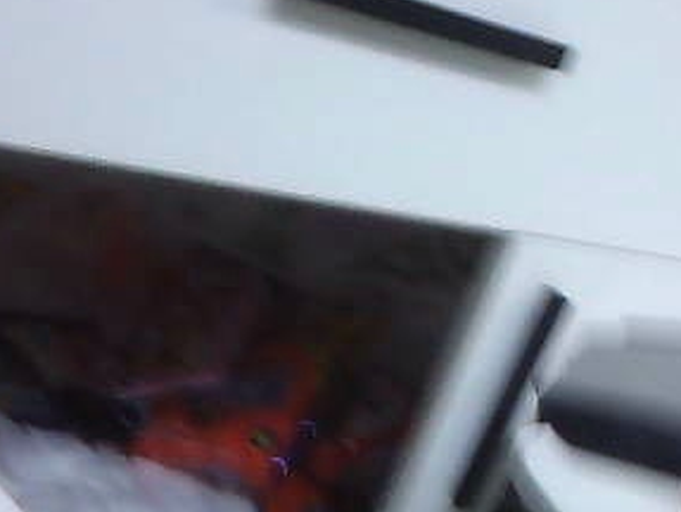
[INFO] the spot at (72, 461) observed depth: 88.1cm
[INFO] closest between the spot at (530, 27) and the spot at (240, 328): the spot at (530, 27)
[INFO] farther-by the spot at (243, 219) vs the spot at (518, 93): 56.8cm
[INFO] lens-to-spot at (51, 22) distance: 41.9cm
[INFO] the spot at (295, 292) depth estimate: 106.8cm
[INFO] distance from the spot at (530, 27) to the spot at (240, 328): 53.6cm
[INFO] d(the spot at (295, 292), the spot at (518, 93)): 58.4cm
